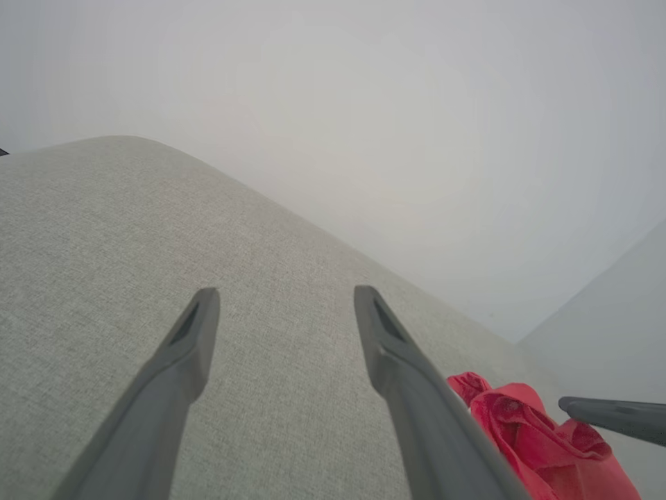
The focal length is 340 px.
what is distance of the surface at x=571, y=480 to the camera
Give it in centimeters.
24.3 cm
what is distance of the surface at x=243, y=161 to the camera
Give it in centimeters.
70.7 cm
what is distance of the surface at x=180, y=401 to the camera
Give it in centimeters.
7.5 cm
